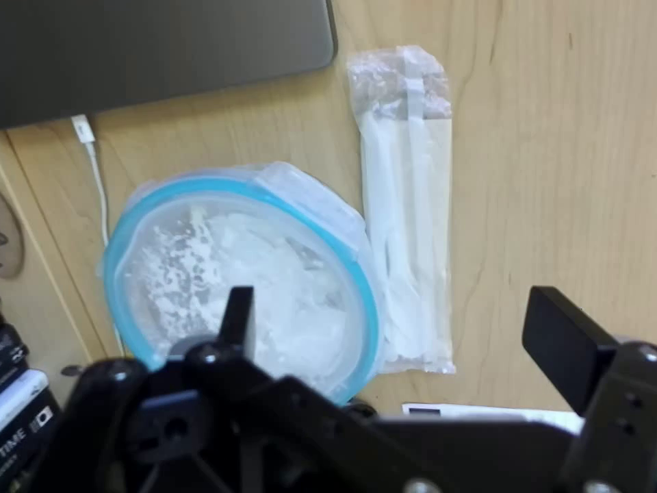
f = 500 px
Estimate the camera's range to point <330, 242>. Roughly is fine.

9 in.

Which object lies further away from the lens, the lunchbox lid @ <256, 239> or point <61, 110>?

I think point <61, 110>.

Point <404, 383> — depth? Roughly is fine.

Around 15 in.

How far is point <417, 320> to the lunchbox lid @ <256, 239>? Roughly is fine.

Estimated: 5 in.

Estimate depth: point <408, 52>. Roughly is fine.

Depth: 11 in.

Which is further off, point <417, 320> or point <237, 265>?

Point <417, 320> is more distant.

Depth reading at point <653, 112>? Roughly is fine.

The camera is 10 in from point <653, 112>.

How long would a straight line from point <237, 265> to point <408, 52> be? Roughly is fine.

Close to 6 in.

